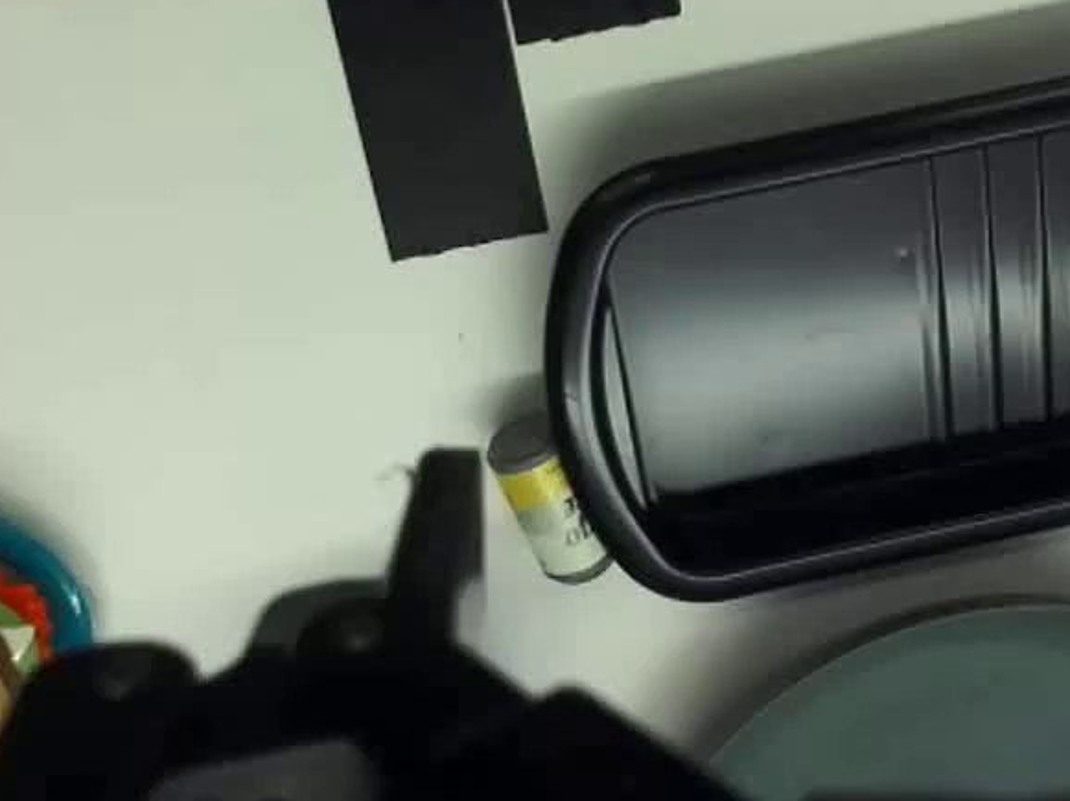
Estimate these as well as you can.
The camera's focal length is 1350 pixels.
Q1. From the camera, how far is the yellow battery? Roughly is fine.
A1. 17 in

